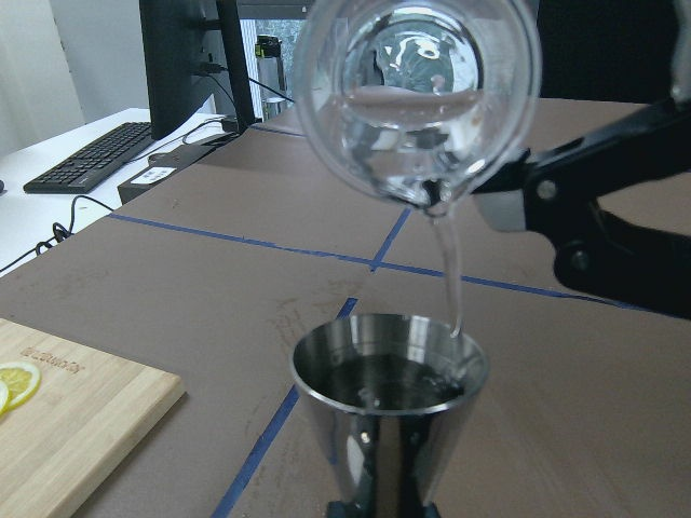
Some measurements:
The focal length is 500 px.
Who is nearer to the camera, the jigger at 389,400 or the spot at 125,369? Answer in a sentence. In the depth comparison of the jigger at 389,400 and the spot at 125,369, the closer one is the jigger at 389,400.
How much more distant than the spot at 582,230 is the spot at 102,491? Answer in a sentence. Depth-wise, the spot at 102,491 exceeds the spot at 582,230 by 21.4 cm.
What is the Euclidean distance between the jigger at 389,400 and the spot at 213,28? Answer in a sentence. The distance from the jigger at 389,400 to the spot at 213,28 is 107.2 cm.
